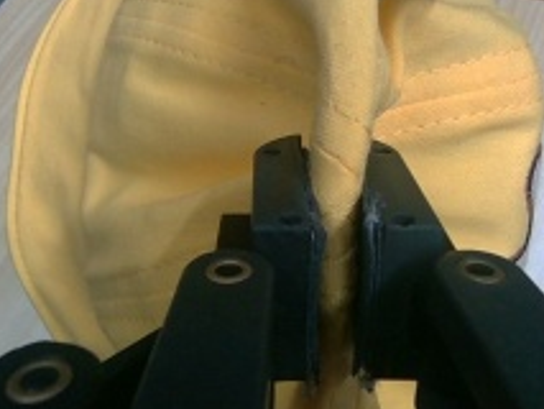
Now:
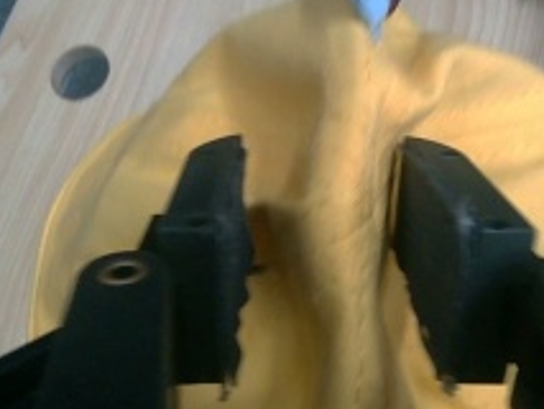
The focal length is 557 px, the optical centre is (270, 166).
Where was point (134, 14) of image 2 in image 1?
out of view
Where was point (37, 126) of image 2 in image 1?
out of view
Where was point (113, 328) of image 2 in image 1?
on the gripper
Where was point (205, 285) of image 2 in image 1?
on the gripper
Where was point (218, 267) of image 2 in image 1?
on the gripper
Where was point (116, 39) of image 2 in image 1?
out of view
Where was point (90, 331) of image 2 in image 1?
on the gripper
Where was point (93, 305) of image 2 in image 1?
on the gripper
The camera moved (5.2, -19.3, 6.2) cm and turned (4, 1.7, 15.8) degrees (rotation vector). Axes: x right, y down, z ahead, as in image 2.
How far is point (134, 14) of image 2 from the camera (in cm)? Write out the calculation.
Same point in image 1: out of view, so can't triangulate
Depth: about 46.1 cm
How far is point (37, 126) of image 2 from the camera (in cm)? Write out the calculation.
Same point in image 1: out of view, so can't triangulate
Depth: about 43.7 cm
